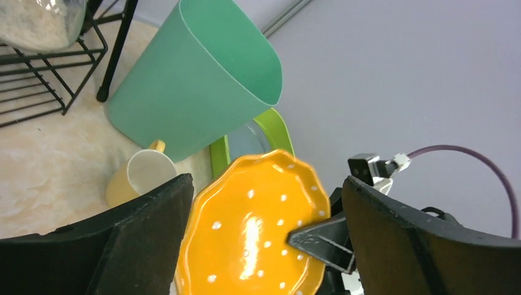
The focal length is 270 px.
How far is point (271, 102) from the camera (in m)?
0.449
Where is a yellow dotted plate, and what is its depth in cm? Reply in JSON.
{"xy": [266, 198], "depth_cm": 27.5}
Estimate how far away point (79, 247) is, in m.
0.061
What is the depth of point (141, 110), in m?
0.449
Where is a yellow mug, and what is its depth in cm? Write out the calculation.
Position in the image: (147, 170)
Edge pixels: (105, 192), (167, 157)
Size in the image = √((167 − 105)² + (192 − 157)²) = 71 px
Real size ≈ 10.4 cm
Distance from the camera = focal length × real size ÷ size in the image = 270 × 10.4 ÷ 71 = 39.5 cm
